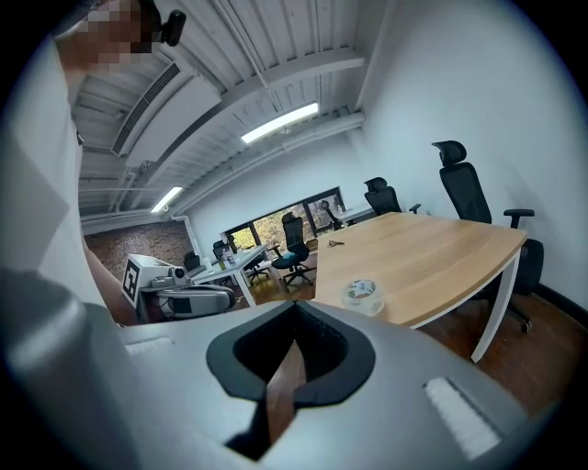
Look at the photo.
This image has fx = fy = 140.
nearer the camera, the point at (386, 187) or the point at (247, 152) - The point at (386, 187).
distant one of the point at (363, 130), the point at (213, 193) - The point at (213, 193).
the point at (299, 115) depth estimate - 1.5 meters.
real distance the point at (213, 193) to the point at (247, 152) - 1.5 meters.
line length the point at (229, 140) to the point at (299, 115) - 1.5 meters.
